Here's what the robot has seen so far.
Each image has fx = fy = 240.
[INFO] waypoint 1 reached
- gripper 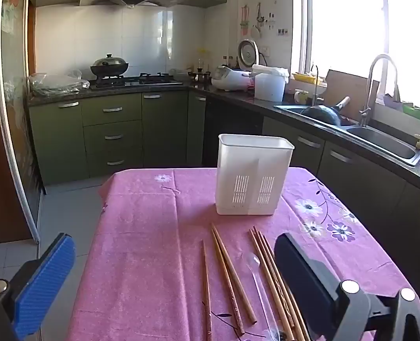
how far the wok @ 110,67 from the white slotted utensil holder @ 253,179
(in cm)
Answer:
167.1
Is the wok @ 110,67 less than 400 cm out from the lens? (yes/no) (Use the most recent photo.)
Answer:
Yes.
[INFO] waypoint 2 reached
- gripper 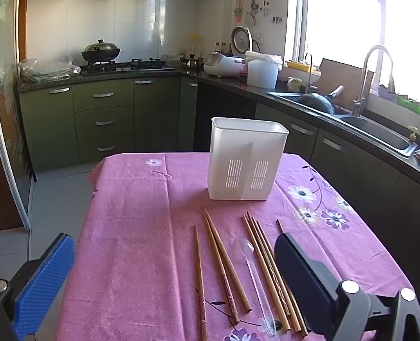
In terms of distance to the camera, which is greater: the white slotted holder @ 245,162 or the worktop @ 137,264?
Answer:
white slotted holder
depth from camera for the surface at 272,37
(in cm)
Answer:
165.0
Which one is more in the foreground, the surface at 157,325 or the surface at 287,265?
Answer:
surface at 287,265
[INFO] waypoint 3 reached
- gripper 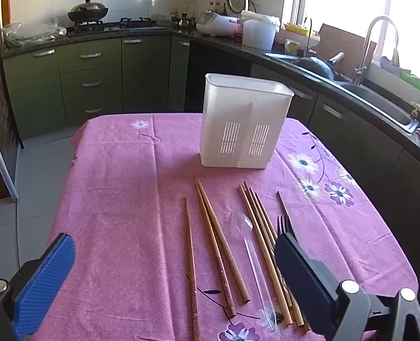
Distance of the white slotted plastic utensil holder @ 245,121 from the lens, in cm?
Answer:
39.0
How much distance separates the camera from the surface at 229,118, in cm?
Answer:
38.3
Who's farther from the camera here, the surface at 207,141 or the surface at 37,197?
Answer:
surface at 37,197
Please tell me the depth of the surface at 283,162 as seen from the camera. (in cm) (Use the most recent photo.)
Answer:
49.9
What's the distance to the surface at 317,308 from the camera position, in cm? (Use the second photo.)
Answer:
7.4
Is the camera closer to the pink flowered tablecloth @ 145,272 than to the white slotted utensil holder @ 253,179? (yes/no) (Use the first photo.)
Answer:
Yes.
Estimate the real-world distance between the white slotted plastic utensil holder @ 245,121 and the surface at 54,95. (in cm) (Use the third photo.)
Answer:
160.6
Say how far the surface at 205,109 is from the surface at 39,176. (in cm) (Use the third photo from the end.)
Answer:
144.5
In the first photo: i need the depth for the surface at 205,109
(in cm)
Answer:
175.7
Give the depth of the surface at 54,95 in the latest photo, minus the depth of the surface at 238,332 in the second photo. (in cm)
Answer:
115.0
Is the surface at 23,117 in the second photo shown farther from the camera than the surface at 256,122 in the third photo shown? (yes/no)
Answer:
Yes.
